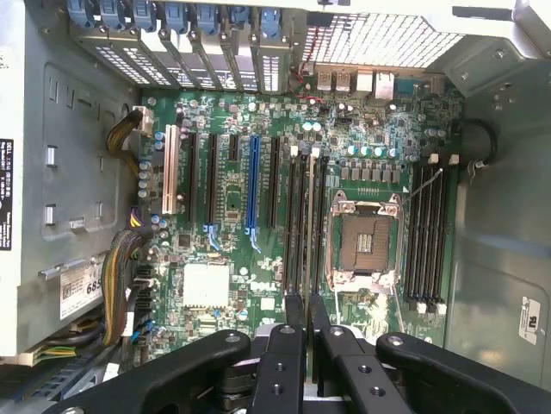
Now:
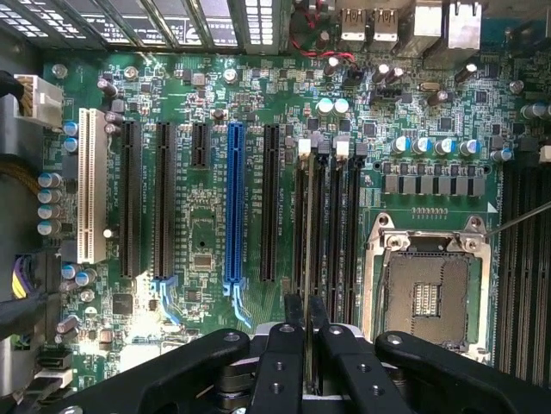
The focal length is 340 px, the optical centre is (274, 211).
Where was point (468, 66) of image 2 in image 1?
[391, 106]
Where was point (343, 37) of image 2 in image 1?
[318, 88]
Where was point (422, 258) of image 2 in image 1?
[362, 218]
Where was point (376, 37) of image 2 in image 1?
[337, 88]
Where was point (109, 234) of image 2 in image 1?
[180, 197]
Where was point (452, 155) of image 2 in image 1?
[382, 157]
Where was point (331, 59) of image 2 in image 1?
[311, 100]
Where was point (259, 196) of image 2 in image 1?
[267, 178]
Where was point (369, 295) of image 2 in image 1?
[331, 239]
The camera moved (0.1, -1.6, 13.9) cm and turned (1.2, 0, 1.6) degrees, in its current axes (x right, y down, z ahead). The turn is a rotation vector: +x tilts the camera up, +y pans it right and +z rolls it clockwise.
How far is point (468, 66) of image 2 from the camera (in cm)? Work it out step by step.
In image 1: (391, 106)
Lens distortion: small
Corrected for the turn = (391, 106) rotated by (-1.2, 0, -1.6) degrees = (387, 111)
Shift in x = 387 - 468 = -81 px
Pixels from centre = 387 - 274 = 113 px
Depth = (focal length * move right - pixels from centre * move ahead) / shift = (340 * 0.1 - 113 * 13.9) / (-81) = (34 - 1570.7) / (-81) = -1536.7 / (-81) = 19.0 cm
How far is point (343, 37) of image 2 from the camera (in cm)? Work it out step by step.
In image 1: (318, 88)
Lens distortion: small
Corrected for the turn = (318, 88) rotated by (-1.2, 0, -1.6) degrees = (314, 95)
Shift in y = 95 - 37 = 58 px
Pixels from centre = 95 - 211 = -116 px
Depth = (focal length * move down - pixels from centre * move ahead) / shift = (340 * (-1.6) - (-116) * 13.9) / 58 = (-544 - (-1612.4)) / 58 = 1068.4 / 58 = 18.4 cm
